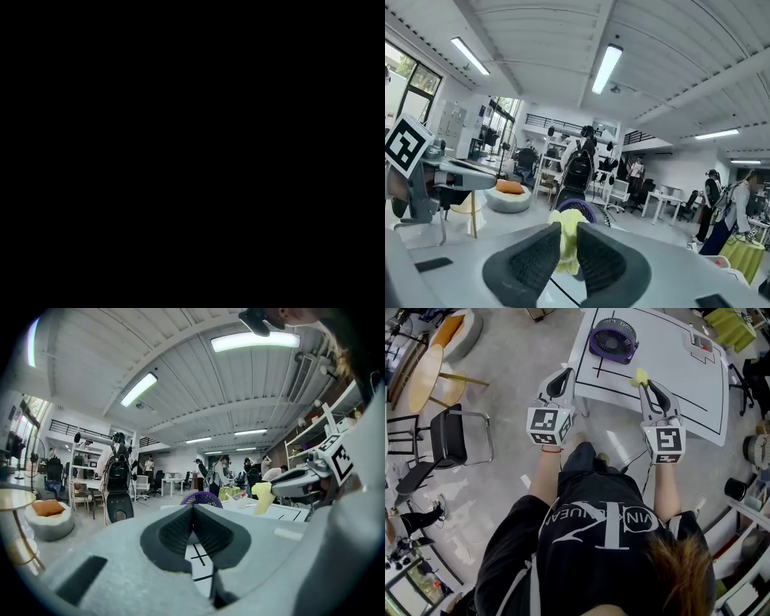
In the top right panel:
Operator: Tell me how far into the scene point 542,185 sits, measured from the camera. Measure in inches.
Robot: 109 inches
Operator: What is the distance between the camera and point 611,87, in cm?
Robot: 270 centimeters
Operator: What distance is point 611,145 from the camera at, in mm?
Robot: 3251 millimeters
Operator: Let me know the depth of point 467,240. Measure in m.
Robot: 0.88 meters
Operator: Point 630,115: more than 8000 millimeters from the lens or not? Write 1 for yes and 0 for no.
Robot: 0
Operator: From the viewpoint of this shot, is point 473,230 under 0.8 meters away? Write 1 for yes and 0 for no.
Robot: 0
